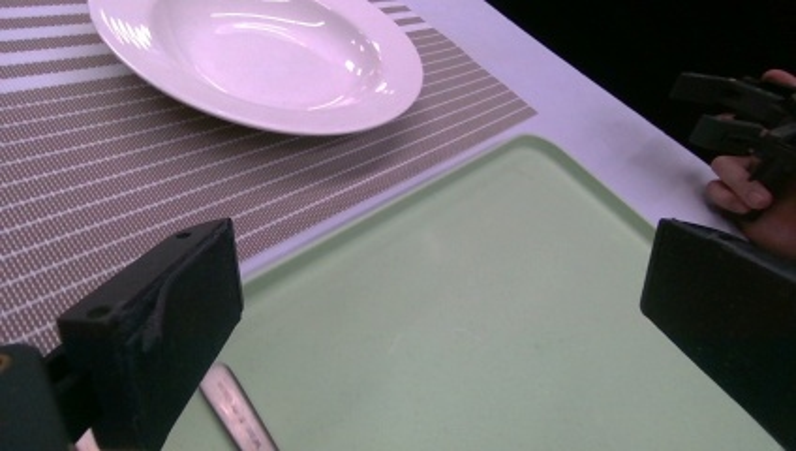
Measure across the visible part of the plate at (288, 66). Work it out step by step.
Physical size ≈ 18.8 cm
Opposite edges: (132, 67), (421, 67)
Apparent size = 421 − 132 = 289 px
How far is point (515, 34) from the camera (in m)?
0.521
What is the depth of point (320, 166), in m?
0.261
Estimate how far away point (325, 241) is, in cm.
21.2
